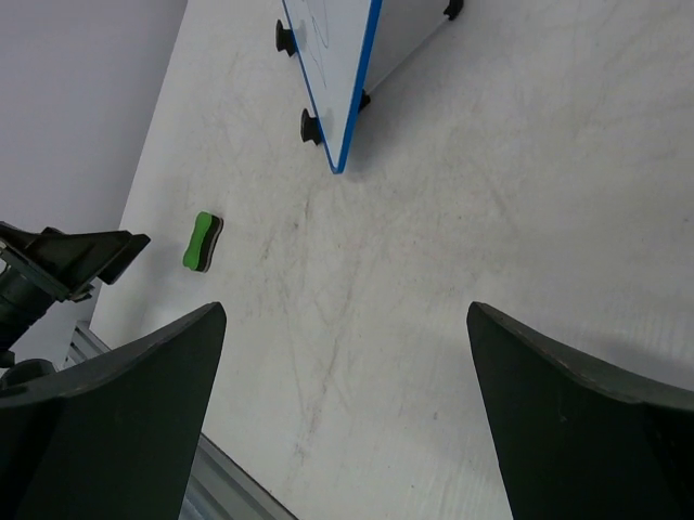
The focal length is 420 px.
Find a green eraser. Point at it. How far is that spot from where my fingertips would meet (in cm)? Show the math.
Where the fingertips would meet: pixel (344, 315), depth ≈ 14.9 cm
Green eraser: pixel (208, 224), depth ≈ 50.8 cm
Forward = object depth − fingertip depth = 50.8 − 14.9 = 35.9 cm
Right of the fingertips ≈ -16.6 cm
Down from the fingertips ≈ -6.7 cm
Distance = √(forward² + right² + down²) = √(35.9² + (-16.6)² + (-6.7)²) = 40.1 cm
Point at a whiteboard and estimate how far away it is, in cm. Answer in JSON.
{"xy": [333, 29], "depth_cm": 32.0}
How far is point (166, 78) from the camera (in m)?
0.778
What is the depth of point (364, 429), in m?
0.317
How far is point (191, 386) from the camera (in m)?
0.120
